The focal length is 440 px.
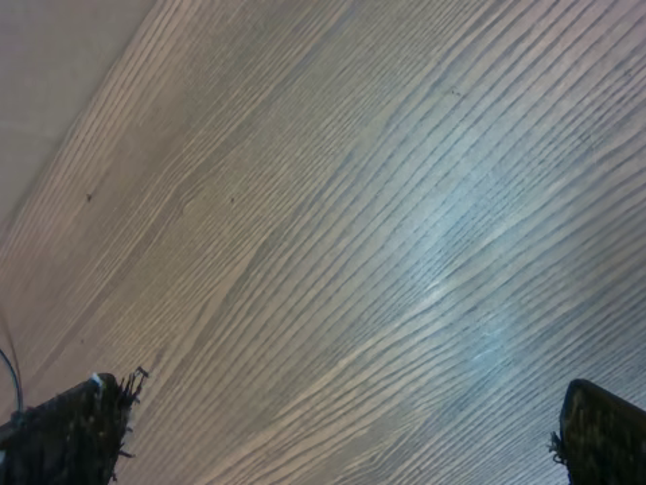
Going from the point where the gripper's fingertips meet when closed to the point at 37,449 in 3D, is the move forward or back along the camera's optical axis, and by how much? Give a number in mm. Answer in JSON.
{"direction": "back", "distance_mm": 26}

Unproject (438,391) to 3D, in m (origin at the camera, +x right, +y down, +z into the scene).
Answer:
(0.085, 0.110, 0.318)

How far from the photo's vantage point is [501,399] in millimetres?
299

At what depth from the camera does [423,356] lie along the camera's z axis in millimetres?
323

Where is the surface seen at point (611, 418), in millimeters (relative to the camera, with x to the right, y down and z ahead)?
(52, 31, 74)

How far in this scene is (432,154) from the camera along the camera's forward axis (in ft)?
1.036

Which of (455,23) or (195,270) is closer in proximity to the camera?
(455,23)

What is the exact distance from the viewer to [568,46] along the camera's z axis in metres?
0.274

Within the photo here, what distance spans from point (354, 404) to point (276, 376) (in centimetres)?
7.3

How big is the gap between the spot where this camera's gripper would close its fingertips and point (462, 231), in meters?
0.237

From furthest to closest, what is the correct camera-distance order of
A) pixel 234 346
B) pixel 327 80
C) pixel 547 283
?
1. pixel 234 346
2. pixel 327 80
3. pixel 547 283

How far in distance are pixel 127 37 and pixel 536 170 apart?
40.3 centimetres

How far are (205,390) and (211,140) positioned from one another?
229mm

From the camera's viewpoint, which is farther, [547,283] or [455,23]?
[455,23]

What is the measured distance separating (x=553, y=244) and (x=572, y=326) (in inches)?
2.19

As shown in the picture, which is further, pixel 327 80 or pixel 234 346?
pixel 234 346

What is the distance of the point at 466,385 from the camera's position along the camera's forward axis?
1.014ft

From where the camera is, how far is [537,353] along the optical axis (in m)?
0.288

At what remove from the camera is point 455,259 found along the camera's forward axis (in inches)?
12.21

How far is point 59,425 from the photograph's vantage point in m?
0.074

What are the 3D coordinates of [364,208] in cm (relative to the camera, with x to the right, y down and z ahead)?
(3.2, -2.7, 34.0)

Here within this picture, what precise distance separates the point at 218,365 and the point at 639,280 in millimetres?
340

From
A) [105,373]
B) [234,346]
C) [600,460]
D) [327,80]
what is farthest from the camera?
[105,373]

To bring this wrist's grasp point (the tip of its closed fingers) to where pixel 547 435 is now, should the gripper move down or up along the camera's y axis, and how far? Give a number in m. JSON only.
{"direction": "down", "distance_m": 0.097}

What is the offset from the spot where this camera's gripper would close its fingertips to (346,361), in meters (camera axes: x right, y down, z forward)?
(0.013, 0.061, 0.255)

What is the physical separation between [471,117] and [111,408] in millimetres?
287

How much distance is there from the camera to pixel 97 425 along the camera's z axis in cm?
8.3
